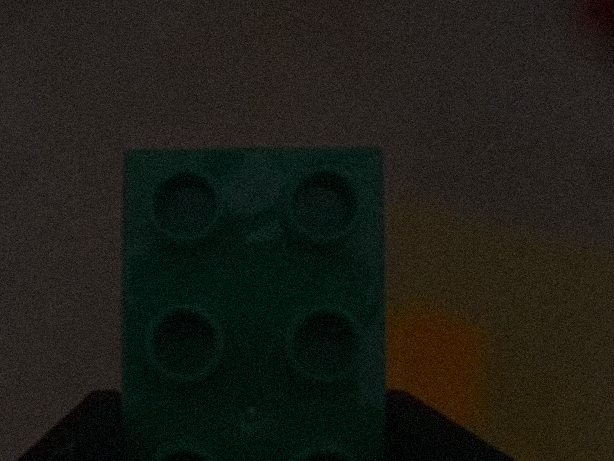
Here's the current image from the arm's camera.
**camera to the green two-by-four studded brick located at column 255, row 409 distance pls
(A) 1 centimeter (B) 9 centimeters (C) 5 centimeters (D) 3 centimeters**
B

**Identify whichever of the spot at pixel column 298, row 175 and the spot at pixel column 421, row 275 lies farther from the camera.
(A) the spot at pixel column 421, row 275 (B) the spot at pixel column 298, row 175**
A

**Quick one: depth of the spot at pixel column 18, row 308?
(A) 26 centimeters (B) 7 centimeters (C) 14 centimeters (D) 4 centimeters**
A

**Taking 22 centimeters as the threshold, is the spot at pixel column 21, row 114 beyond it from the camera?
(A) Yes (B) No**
A

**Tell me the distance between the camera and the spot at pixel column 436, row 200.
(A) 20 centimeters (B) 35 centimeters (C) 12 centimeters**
B

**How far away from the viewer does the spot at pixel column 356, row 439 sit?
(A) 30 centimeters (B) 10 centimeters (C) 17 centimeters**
B

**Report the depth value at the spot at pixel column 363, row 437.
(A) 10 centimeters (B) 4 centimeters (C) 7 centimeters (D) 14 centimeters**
A

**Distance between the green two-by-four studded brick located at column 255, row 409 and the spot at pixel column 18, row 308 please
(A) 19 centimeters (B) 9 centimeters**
A

